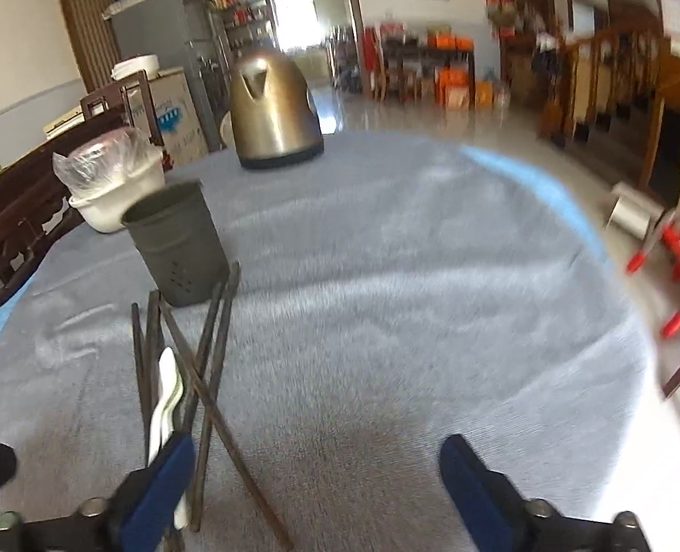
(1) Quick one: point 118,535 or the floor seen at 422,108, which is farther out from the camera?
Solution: The farther one is the floor seen at 422,108.
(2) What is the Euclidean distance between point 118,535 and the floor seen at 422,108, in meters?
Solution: Close to 4.028 meters.
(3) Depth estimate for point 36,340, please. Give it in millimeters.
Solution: Looks like 297 millimeters.
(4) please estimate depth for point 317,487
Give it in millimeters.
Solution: Looks like 165 millimeters.
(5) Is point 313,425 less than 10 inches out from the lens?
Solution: Yes
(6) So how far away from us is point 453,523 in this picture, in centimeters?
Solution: About 14.0 centimeters.
